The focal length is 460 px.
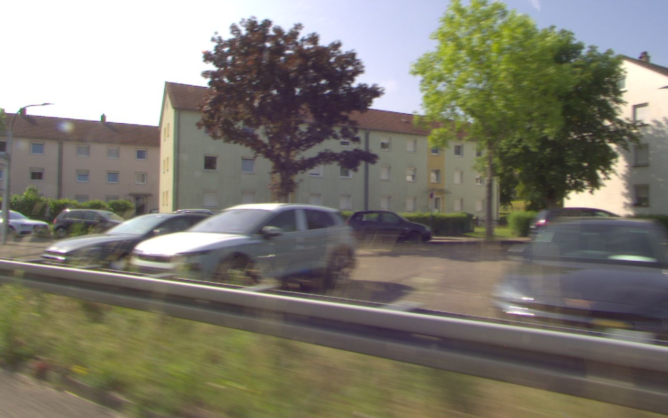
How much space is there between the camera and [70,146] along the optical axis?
1992 inches

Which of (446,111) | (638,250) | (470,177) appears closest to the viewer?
(638,250)

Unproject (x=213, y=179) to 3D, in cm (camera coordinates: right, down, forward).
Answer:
(-908, -210, 3536)

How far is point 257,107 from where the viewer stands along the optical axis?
17568mm

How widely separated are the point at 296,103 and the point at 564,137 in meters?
17.1

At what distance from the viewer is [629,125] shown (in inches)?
1069

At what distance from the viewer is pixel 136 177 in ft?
176

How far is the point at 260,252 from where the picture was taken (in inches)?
296

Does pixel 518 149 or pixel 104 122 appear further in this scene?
pixel 104 122

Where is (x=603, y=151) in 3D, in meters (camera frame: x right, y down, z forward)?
(16.15, -3.31, 27.12)

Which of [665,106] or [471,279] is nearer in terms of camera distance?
[471,279]

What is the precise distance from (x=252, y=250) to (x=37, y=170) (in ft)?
169

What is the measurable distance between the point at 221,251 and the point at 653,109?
33977mm

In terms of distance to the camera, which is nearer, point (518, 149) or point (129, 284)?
point (129, 284)

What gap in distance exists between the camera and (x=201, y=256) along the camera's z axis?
6741mm

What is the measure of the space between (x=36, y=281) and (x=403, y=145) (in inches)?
1547

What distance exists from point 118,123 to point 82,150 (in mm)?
6628

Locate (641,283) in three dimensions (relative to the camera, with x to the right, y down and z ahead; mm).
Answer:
(2738, 637, 4047)

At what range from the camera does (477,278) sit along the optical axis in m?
10.4

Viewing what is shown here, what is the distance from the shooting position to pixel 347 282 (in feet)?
30.3

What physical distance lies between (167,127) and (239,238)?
34.3 meters

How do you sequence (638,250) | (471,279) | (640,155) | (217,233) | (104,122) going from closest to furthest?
(638,250)
(217,233)
(471,279)
(640,155)
(104,122)

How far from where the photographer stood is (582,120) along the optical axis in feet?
91.4
